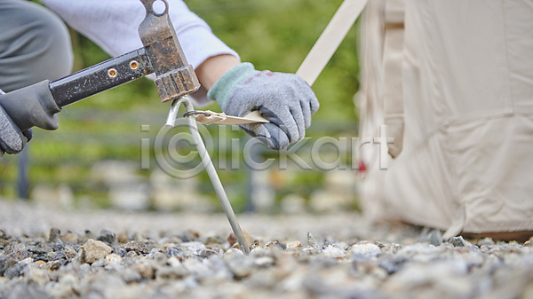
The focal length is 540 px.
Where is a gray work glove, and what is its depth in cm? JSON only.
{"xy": [268, 101], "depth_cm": 66.3}
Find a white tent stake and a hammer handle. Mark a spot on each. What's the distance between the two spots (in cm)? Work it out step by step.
White tent stake: pixel (207, 167), depth ~ 59.2 cm
Hammer handle: pixel (100, 77), depth ~ 60.1 cm
Offset in the image plane ~ 15.6 cm
Depth offset = 60.1 - 59.2 = 0.9 cm
Total distance = sqrt(offset in the image plane**2 + depth offset**2) = sqrt(15.6**2 + 0.9**2) = 15.6 cm
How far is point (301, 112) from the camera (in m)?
0.688
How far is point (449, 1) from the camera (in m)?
0.748
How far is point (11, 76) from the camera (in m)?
0.785
